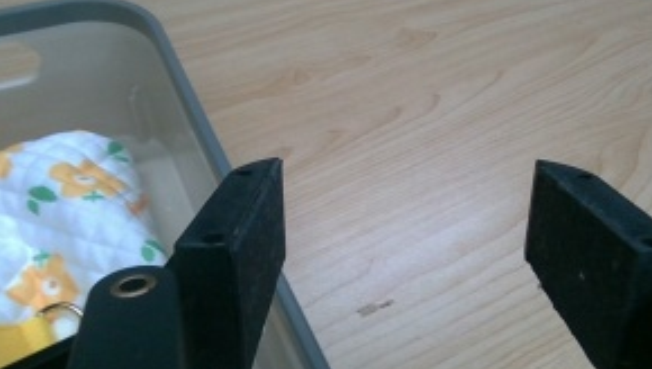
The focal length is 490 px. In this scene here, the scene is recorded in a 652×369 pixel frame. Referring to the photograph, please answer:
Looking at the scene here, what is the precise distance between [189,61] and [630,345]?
0.331 m

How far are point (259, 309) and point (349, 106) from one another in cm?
25.8

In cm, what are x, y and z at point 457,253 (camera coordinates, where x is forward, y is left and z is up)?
(26.5, -7.3, -3.8)

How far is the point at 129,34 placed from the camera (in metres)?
0.244

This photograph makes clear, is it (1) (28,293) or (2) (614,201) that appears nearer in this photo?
(2) (614,201)

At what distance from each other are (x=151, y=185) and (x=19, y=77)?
0.081 m

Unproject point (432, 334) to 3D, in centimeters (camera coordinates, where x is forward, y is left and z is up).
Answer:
(23.6, -5.2, -7.3)

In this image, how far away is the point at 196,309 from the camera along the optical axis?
7.5 centimetres

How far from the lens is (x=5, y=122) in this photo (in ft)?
0.840

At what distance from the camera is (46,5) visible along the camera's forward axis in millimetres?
231

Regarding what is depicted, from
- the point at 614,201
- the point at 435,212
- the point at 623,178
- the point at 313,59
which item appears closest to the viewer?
the point at 614,201

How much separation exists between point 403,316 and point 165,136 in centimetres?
16.5

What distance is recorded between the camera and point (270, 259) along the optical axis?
0.092m

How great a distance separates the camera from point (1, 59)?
0.236 metres

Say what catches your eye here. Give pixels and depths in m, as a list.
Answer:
- quilted cloth [21,226]: 0.213 m

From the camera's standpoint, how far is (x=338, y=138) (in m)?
0.313

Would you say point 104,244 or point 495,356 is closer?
point 104,244

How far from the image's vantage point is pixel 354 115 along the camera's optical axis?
0.326m
